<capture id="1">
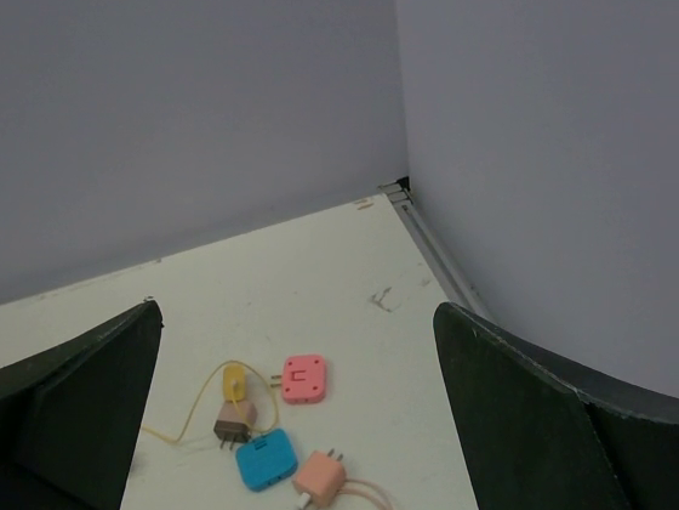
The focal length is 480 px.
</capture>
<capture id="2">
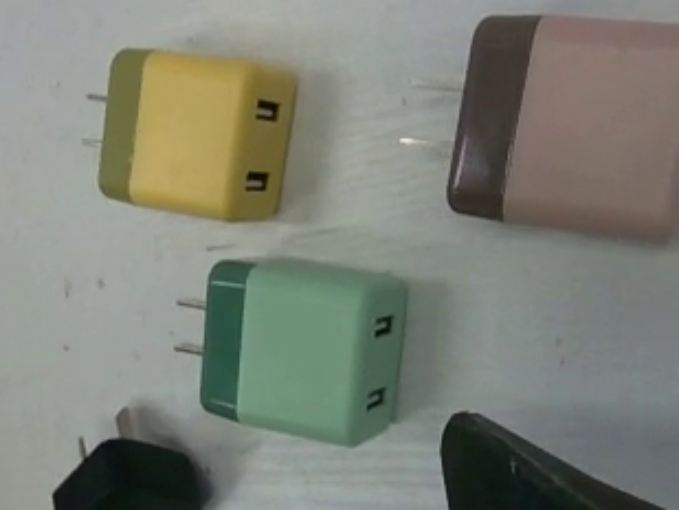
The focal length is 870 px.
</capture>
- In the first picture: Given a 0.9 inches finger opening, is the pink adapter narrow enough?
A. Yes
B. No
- B. No
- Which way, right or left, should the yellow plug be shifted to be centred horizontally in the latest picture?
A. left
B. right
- B. right
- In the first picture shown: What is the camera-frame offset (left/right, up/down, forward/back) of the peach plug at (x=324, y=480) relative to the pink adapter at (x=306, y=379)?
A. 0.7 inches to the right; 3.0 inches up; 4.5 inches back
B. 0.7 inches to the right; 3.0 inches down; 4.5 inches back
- B. 0.7 inches to the right; 3.0 inches down; 4.5 inches back
